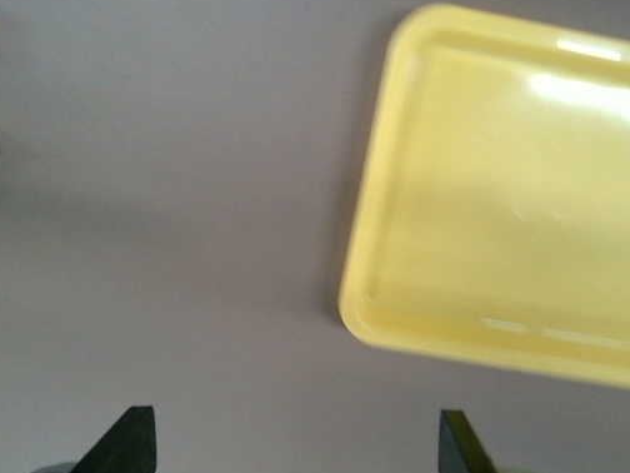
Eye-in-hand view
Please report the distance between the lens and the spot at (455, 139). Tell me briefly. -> The spot at (455, 139) sits 378 mm from the camera.
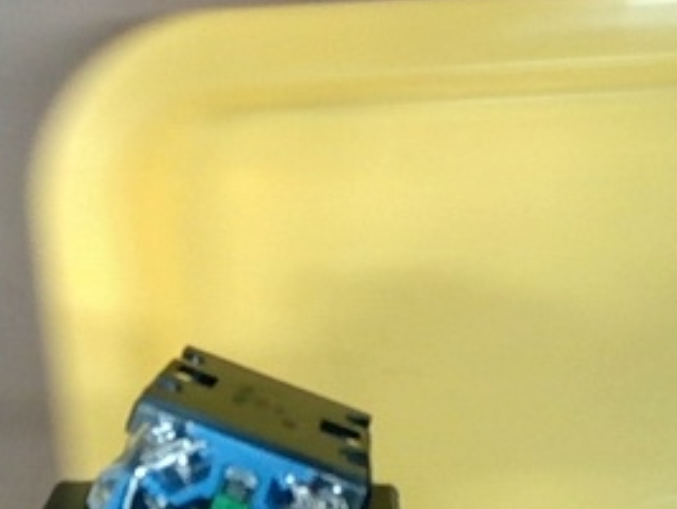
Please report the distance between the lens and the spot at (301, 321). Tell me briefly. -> The spot at (301, 321) sits 224 mm from the camera.
